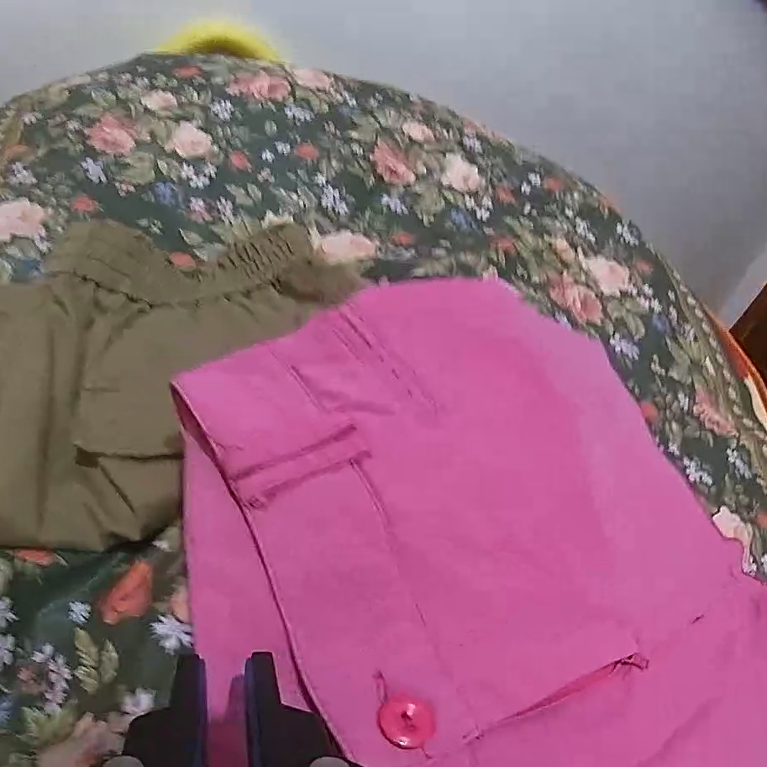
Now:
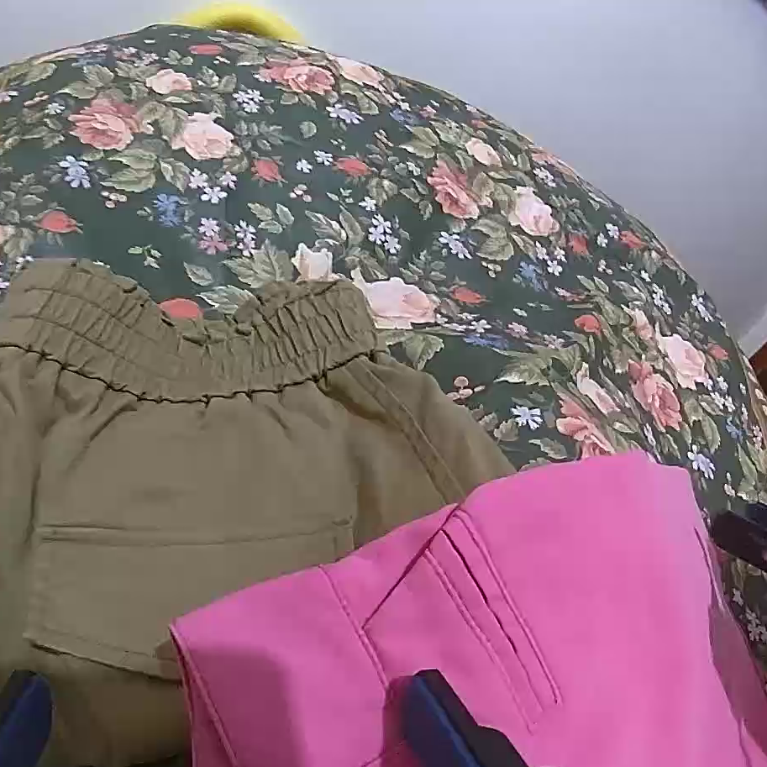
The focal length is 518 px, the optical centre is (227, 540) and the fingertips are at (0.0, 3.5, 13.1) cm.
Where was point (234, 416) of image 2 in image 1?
[217, 310]
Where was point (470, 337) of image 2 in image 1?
[398, 259]
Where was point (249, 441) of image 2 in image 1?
[228, 324]
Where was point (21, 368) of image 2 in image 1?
[69, 284]
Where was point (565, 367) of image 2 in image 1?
[471, 267]
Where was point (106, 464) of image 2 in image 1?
[129, 344]
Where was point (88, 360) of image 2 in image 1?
[114, 282]
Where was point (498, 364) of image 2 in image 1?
[410, 266]
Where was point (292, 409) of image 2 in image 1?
[257, 303]
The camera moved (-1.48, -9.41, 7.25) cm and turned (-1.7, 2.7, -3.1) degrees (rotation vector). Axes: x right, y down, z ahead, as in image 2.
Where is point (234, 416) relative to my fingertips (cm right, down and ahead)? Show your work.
Same point in image 1: (217, 310)
Lens distortion: too large to triangulate
Estimated depth ≈ 20.7 cm
Right of the camera = (x - centre x) · depth / focal length = (234 - 227) · 20.7 / 518 = 0.3 cm
Down from the camera = (y - centre y) · depth / focal length = (416 - 540) · 20.7 / 518 = -5.0 cm
From the fingertips = (right, down, depth) - fingertips = (0.3, -5.0, 20.7) - (0.0, 3.5, 13.1) = (0.3, -8.5, 7.6) cm
Would closing now pinch that exact spot? no
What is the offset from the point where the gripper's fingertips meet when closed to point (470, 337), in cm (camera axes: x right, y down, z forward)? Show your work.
Same point in image 1: (398, 259)
Lens distortion: too large to triangulate
Estimated depth ≈ 24.1 cm
Right of the camera ≈ 13.1 cm
Down from the camera ≈ -10.9 cm
From the fingertips = (right, down, depth) - fingertips = (13.1, -10.9, 24.1) - (0.0, 3.5, 13.1) = (13.1, -14.4, 11.0) cm
Would closing now pinch that exact spot? no
